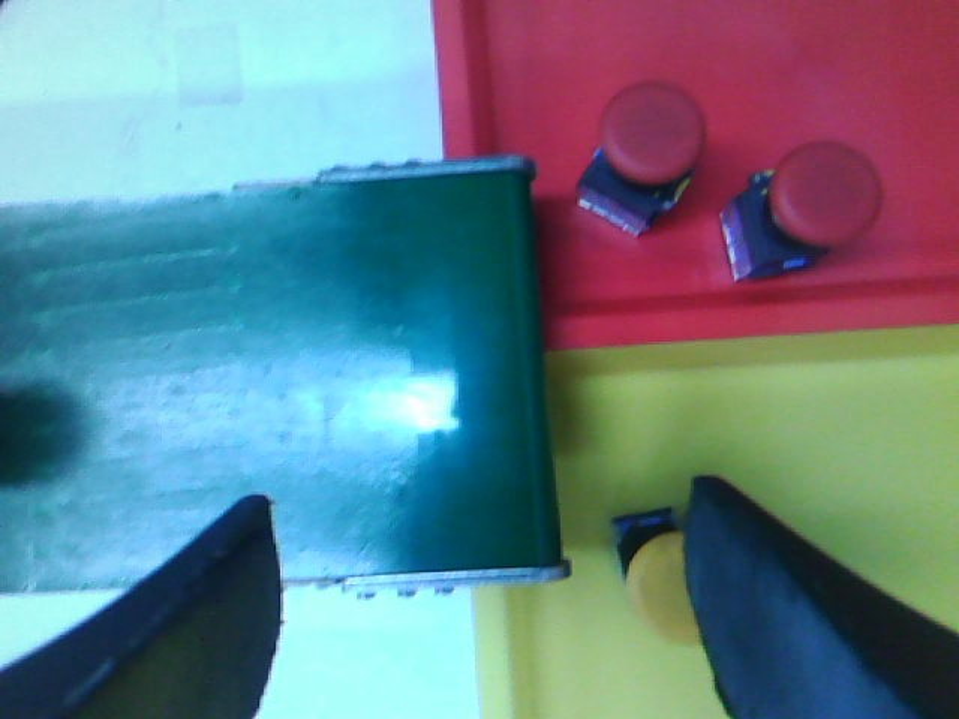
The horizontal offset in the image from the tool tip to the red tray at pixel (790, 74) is 14.2 cm right.
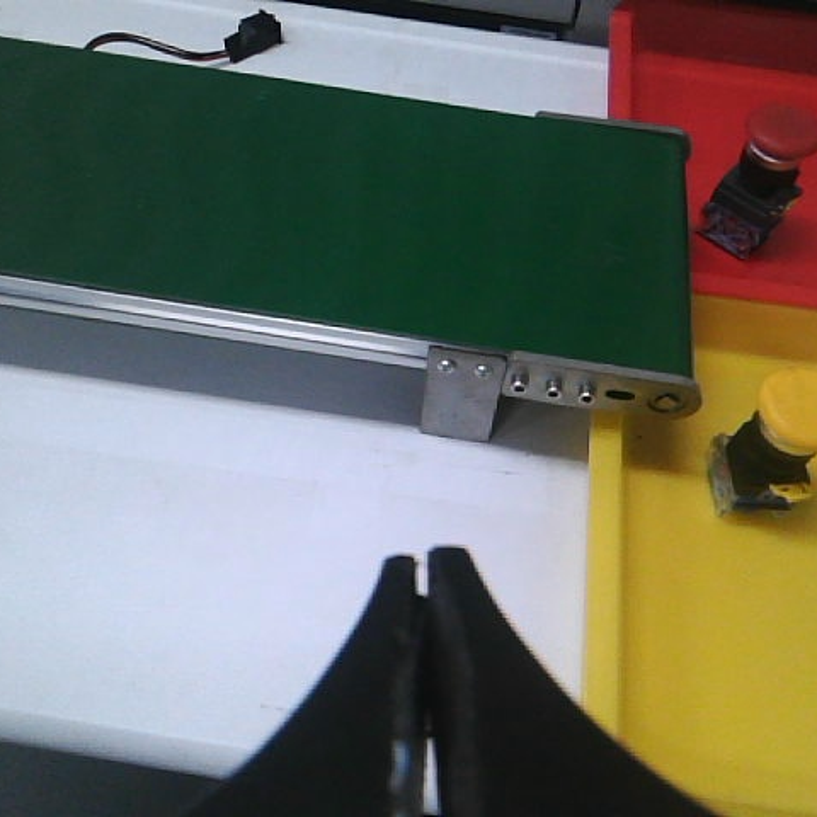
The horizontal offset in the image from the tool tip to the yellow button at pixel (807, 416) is 14.7 cm right.
